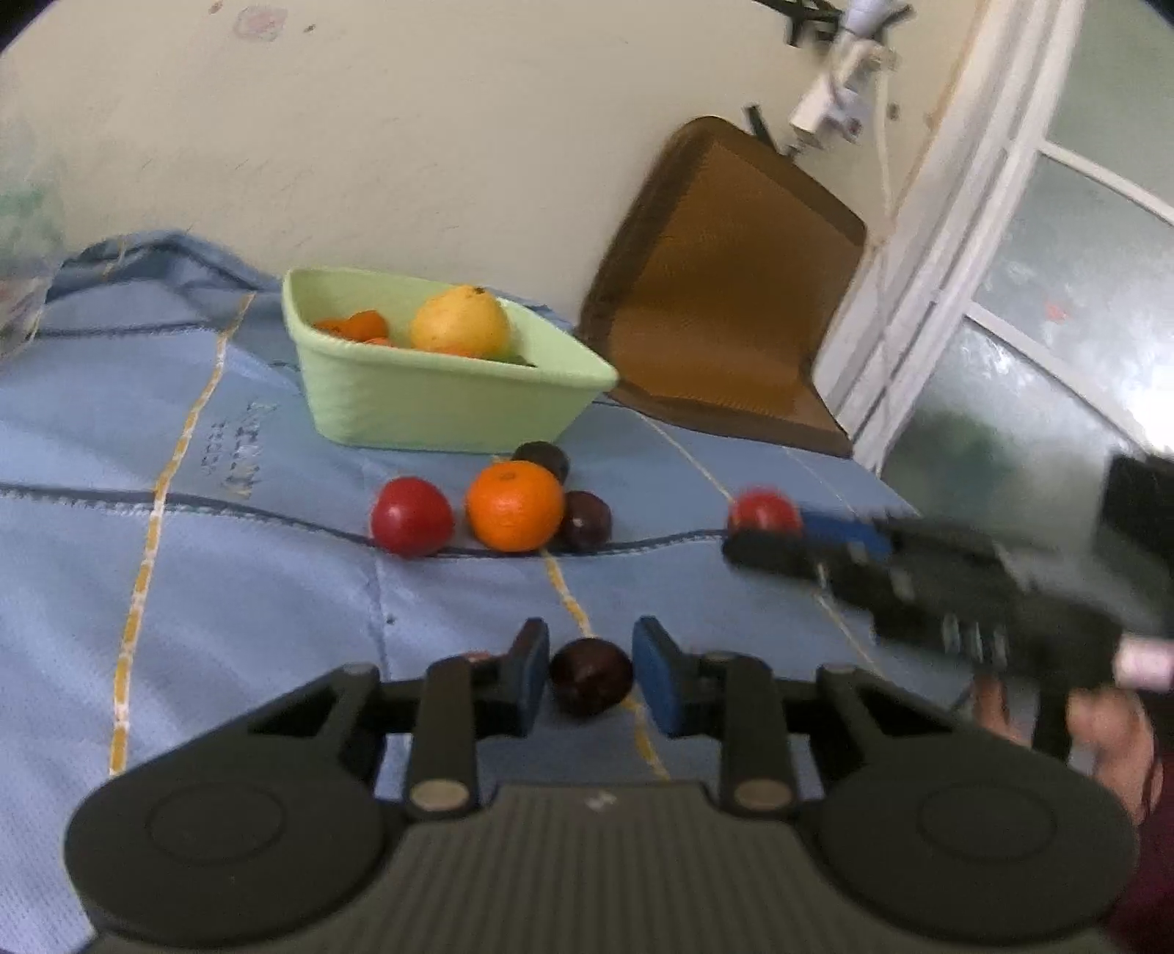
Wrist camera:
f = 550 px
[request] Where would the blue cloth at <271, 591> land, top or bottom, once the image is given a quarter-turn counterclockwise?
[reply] bottom
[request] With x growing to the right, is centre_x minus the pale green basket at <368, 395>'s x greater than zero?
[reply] yes
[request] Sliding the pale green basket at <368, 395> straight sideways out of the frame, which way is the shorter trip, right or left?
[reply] left
